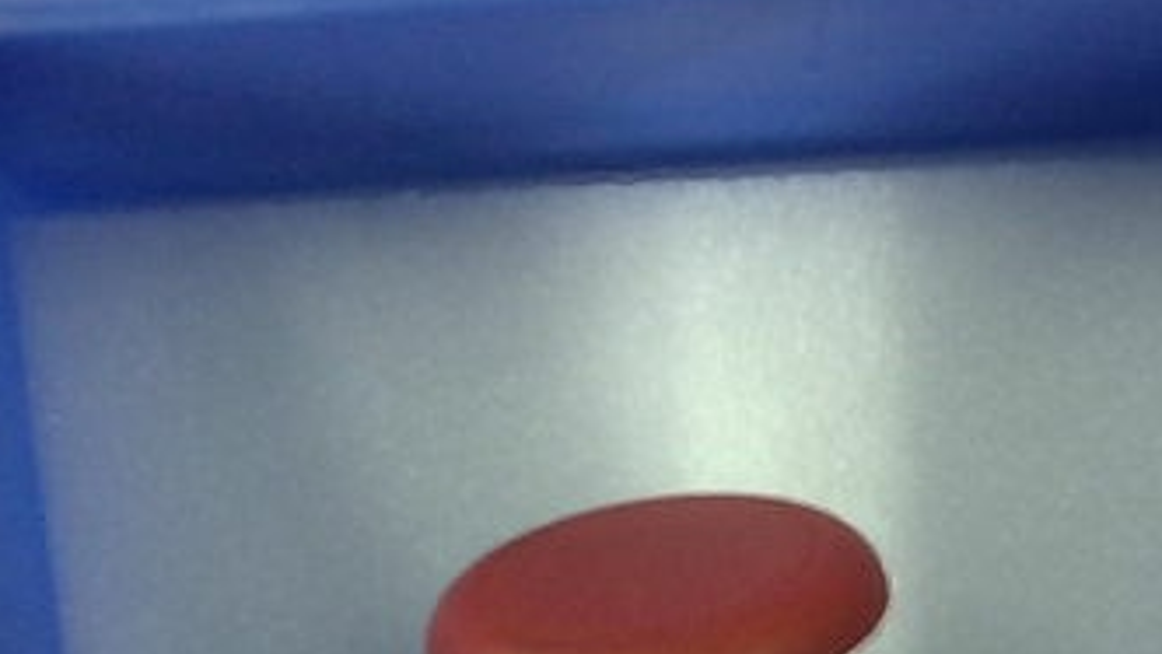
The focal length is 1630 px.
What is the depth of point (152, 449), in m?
0.183
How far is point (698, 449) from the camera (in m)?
0.182
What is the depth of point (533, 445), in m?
0.183
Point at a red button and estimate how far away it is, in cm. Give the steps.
Location: (649, 624)
Edge pixels: (427, 646), (884, 608)
Size in the image = sqrt((884 - 427)^2 + (646 - 608)^2) = 459 px
Actual size ≈ 4.2 cm
Depth = focal length * actual size / size in the image = 1630 * 4.2 / 459 = 14.9 cm
